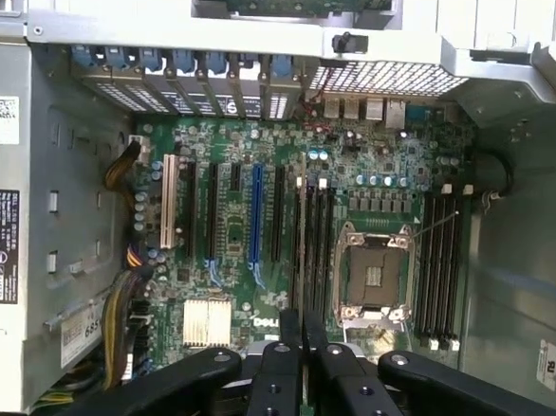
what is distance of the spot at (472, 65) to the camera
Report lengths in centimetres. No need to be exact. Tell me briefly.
22cm.

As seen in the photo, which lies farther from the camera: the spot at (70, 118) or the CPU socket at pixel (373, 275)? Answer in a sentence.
The CPU socket at pixel (373, 275) lies farther out.

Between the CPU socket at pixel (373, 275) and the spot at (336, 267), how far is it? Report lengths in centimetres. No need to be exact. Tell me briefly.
Looks like 4cm.

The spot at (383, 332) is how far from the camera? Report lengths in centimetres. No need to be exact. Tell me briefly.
Depth: 36cm.

